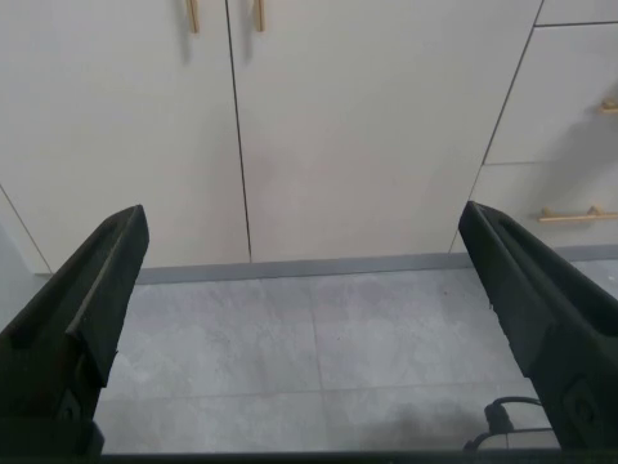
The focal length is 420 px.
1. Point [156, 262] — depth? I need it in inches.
31.5in
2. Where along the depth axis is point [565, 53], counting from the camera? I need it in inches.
24.0in
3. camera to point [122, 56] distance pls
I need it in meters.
0.525m
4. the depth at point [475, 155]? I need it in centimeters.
71.3cm
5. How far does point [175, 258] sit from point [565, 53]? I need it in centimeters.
71.2cm
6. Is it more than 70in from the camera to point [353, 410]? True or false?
False
